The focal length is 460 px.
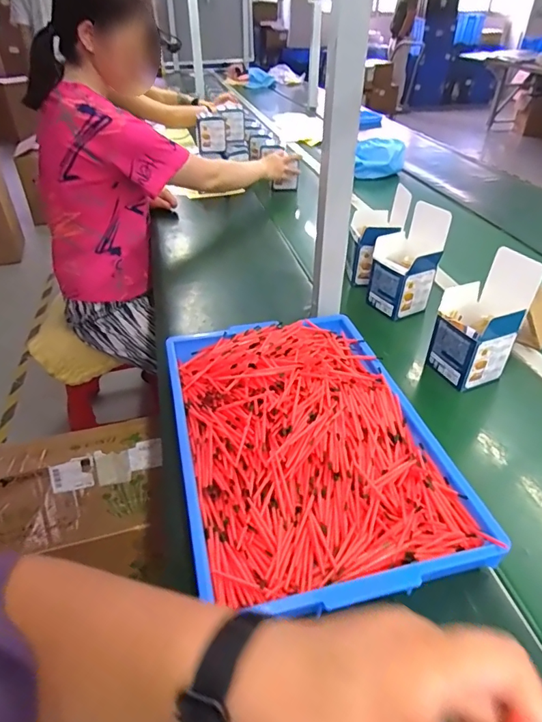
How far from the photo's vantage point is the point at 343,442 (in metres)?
0.522

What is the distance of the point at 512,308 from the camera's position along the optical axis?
2.111 feet

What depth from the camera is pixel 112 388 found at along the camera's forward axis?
5.533 feet

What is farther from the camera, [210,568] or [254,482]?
[254,482]

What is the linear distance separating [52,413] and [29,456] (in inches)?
28.15

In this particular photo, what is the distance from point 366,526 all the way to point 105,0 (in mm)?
1100

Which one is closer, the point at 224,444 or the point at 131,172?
the point at 224,444

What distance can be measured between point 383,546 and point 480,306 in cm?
41.6

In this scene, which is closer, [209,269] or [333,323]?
[333,323]

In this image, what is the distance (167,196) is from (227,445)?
938 millimetres

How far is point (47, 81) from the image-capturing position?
1.067m

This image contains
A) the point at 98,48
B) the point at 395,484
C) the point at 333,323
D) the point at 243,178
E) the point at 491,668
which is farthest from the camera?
the point at 243,178

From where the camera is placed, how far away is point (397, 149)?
1494mm

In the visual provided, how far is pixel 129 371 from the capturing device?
170.2 cm

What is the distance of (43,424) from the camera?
172.9 cm

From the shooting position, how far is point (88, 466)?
0.900 metres

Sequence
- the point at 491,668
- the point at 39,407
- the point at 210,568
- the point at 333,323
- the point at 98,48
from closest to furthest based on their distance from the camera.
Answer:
the point at 491,668
the point at 210,568
the point at 333,323
the point at 98,48
the point at 39,407

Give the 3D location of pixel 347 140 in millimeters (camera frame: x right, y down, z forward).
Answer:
(104, -302, 628)

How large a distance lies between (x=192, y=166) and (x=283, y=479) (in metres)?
0.858

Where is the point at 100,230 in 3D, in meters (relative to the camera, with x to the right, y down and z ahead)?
(-0.413, -0.316, 1.109)

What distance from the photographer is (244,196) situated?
4.769ft

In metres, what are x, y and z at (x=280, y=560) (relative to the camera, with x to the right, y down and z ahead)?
(0.009, 0.189, 0.434)

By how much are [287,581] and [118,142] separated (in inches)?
37.23
